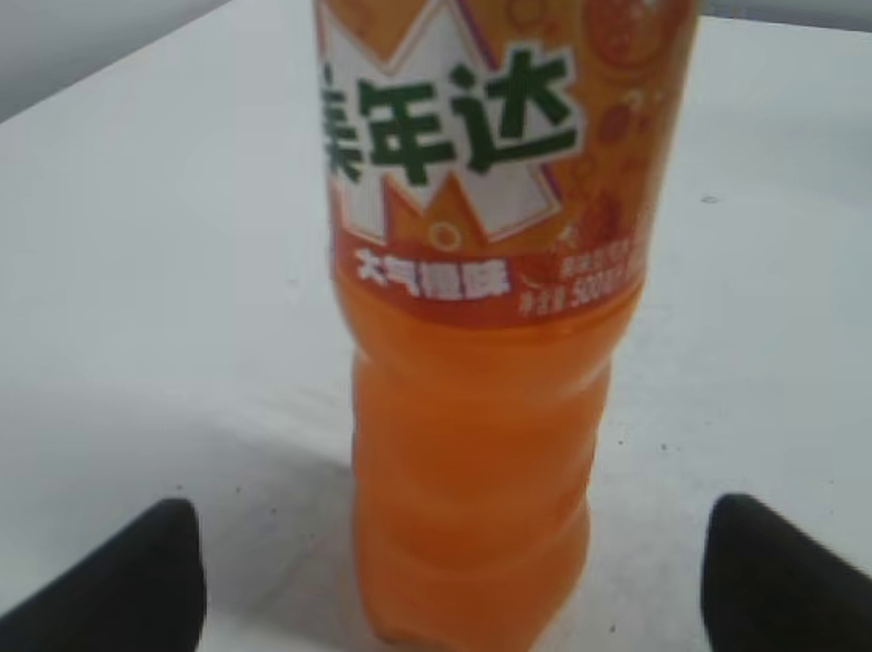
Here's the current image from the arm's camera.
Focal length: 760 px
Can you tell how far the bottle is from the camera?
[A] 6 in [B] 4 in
[B] 4 in
